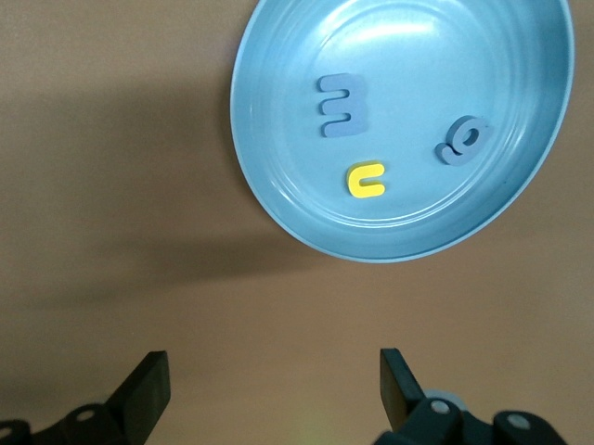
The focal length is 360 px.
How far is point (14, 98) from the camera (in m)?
0.208
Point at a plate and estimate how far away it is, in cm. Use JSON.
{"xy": [419, 56], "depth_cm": 21.0}
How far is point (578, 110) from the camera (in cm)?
23.4
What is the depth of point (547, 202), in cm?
26.3
